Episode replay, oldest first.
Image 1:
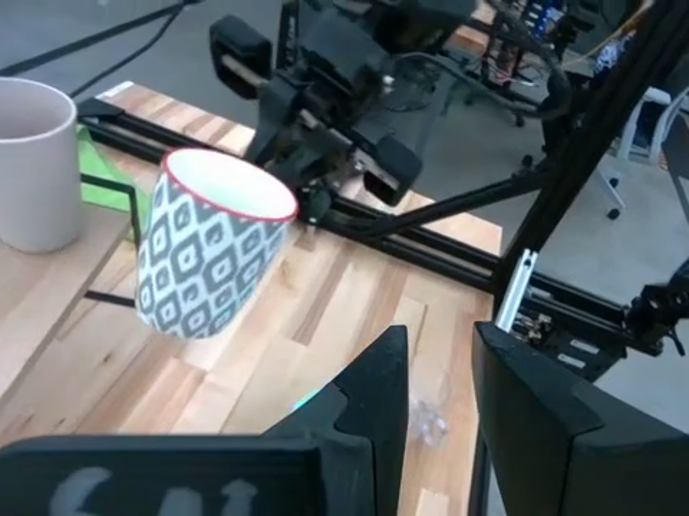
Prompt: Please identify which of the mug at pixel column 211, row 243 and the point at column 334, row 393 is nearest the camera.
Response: The point at column 334, row 393.

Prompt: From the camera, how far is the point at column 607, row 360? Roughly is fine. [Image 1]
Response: 28 in.

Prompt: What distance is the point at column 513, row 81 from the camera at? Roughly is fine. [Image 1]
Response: 121 in.

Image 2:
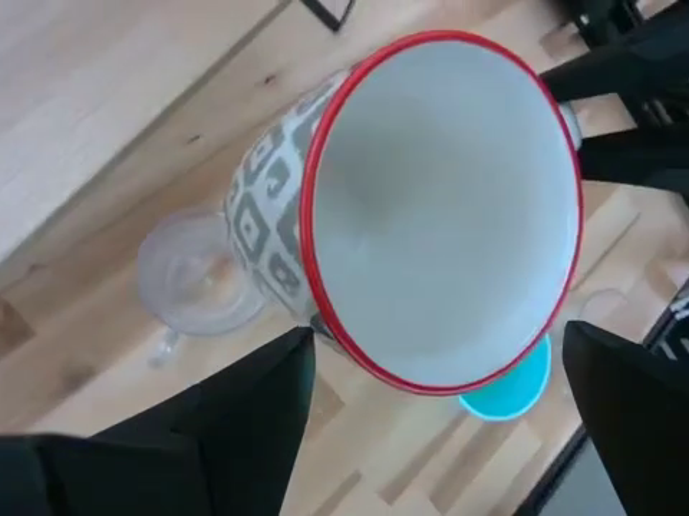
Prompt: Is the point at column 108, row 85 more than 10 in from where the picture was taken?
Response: No.

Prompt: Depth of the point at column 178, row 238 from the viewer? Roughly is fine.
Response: 13 in.

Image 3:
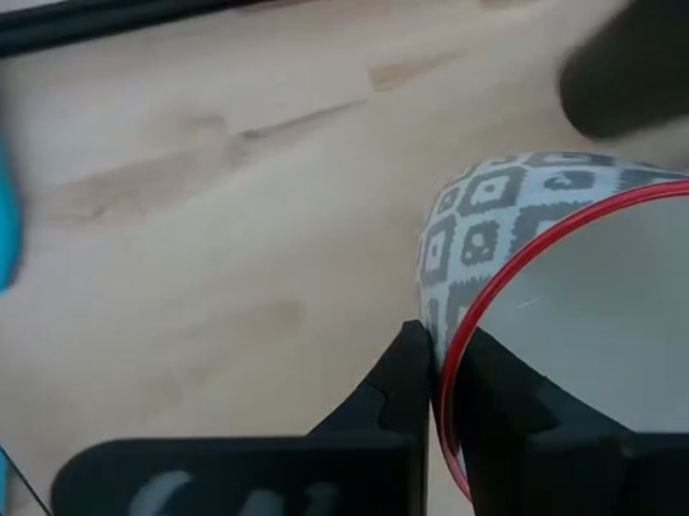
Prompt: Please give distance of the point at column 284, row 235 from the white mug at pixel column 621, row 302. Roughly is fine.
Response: 6 in.

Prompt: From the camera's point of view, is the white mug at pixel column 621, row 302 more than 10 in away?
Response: No.

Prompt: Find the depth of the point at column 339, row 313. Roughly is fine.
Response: 9 in.

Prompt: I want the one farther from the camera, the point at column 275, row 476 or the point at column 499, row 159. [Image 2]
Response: The point at column 499, row 159.

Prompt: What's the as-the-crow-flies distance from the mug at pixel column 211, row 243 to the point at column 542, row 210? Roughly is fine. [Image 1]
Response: 19 in.

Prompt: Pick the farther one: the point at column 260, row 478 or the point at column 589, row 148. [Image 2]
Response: The point at column 589, row 148.

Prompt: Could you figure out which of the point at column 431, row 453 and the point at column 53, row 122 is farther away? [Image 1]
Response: The point at column 431, row 453.

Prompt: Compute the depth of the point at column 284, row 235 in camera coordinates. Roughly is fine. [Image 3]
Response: 9 in.

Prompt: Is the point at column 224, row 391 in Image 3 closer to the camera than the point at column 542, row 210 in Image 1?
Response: Yes.

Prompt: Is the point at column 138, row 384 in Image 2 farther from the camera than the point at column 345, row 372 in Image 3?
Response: Yes.

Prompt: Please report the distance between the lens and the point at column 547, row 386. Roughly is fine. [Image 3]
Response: 3 in.

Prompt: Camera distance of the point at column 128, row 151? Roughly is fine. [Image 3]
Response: 14 in.

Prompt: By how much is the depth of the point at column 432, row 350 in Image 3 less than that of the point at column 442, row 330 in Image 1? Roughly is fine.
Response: 22 in.

